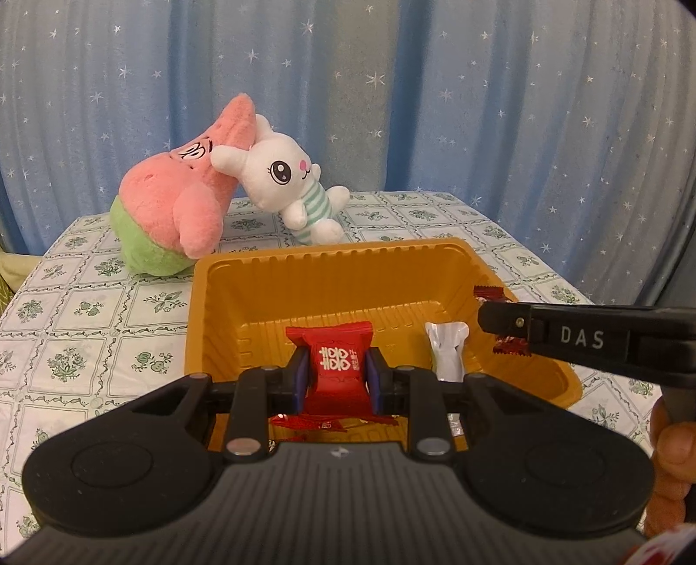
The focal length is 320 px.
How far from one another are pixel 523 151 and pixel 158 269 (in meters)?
0.79

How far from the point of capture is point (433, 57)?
54.7 centimetres

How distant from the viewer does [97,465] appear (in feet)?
0.14

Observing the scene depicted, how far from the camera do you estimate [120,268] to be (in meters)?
0.35

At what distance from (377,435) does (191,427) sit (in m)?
0.18

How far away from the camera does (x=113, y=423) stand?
0.06 metres

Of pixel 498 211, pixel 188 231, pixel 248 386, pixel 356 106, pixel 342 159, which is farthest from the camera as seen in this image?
pixel 498 211

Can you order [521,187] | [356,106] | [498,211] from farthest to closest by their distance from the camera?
[498,211], [521,187], [356,106]

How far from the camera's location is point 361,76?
507 mm

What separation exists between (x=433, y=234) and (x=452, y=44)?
42.4 cm

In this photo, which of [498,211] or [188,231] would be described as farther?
[498,211]

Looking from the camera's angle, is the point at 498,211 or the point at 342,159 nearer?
the point at 342,159

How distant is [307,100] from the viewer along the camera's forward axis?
60.6 centimetres

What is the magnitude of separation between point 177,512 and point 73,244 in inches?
21.45

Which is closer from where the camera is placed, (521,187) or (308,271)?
(308,271)

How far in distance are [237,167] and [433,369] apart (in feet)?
0.96

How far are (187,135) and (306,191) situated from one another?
1.513 feet

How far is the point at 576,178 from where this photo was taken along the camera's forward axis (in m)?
0.65

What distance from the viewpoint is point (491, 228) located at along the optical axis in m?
0.53

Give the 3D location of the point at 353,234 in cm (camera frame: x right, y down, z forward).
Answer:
(2.0, -5.9, 47.0)

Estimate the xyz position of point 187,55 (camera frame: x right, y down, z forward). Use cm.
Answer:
(-34.3, -49.8, 55.0)

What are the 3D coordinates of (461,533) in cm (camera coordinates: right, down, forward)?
(1.9, 4.0, 3.6)

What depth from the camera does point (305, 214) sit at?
1.288 feet
